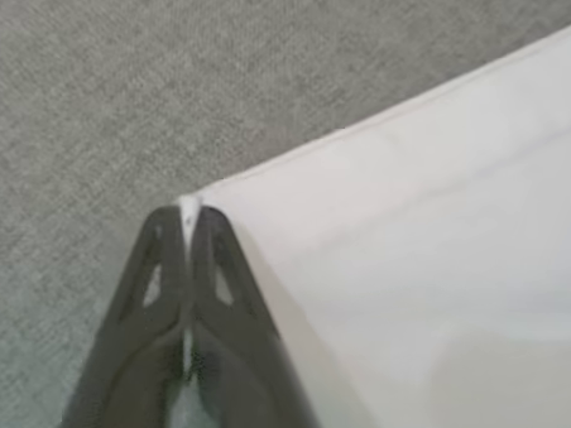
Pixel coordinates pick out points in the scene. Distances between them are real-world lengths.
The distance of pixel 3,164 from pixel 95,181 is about 0.019 meters.
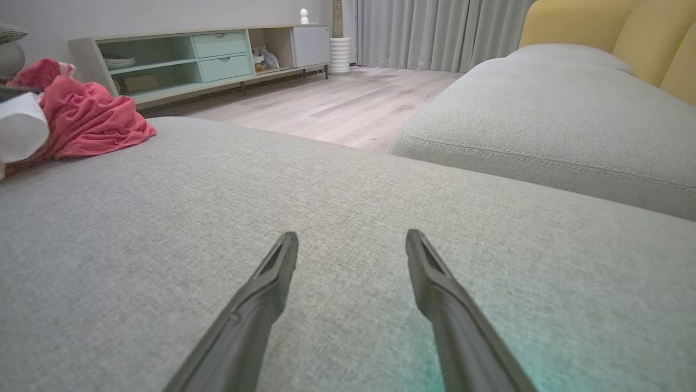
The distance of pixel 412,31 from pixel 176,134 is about 3.537 meters.
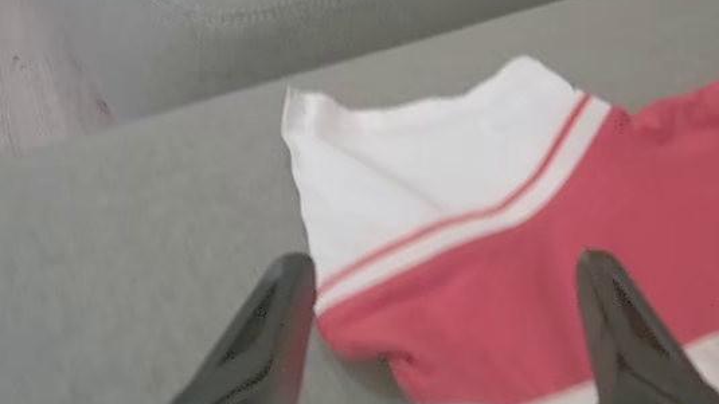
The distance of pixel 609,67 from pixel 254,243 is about 0.214 meters.
